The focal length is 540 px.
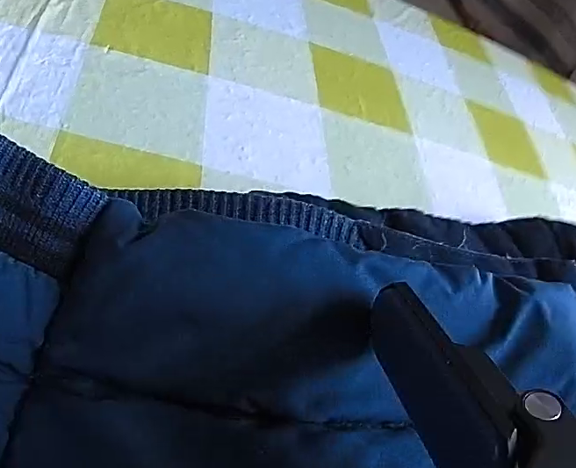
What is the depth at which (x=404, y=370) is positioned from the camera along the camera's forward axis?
10.7 centimetres

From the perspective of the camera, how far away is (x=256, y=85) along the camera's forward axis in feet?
0.77

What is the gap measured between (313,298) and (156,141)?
0.319 feet

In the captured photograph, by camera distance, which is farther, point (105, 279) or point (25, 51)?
point (25, 51)

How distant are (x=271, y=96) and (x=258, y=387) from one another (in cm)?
14.9

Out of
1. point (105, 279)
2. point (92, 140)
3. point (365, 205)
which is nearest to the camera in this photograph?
point (105, 279)

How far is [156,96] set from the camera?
0.20 meters

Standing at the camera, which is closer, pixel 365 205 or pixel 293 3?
pixel 365 205

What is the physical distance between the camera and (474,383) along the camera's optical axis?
89mm

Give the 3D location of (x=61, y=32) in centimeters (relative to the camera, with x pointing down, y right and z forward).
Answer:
(-8.4, -9.3, 20.0)

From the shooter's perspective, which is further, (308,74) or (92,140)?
(308,74)

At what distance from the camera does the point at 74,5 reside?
213 mm

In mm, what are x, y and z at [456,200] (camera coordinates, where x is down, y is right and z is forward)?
(-13, 81, 250)

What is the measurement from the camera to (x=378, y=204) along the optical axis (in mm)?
224

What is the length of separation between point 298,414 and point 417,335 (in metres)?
0.03

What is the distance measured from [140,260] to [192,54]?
0.450 ft

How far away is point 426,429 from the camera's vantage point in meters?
0.10

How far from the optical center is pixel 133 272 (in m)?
0.12

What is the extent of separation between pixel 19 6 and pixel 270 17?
13.1cm

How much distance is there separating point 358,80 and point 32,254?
0.20 meters

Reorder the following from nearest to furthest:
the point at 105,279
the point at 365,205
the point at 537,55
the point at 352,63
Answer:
1. the point at 105,279
2. the point at 365,205
3. the point at 352,63
4. the point at 537,55

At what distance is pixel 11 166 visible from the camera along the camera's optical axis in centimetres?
11.3

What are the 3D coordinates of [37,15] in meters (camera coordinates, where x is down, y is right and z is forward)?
(-0.094, -0.106, 0.200)
